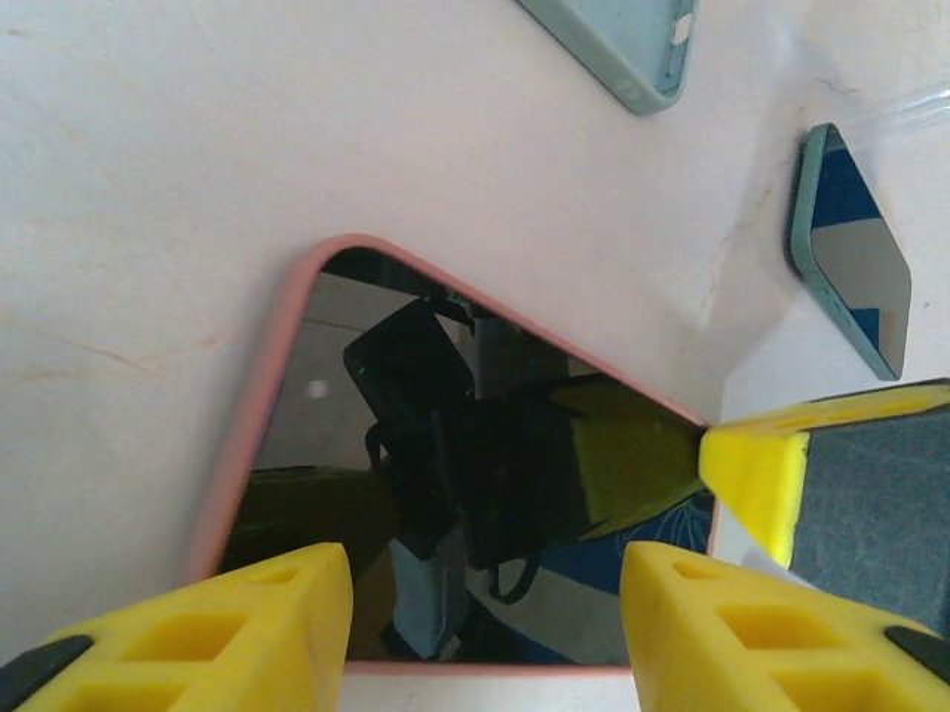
If you stood in front of the camera looking at it, would the teal case @ (634,43) be on your right?
no

Suppose the phone @ (849,260) was the goal and the gripper had been traveling to the left as the camera sees it. Has it overshot or stopped short?
overshot

Because of the teal case @ (634,43), which side of the frame is the safe lane, left or right?
left

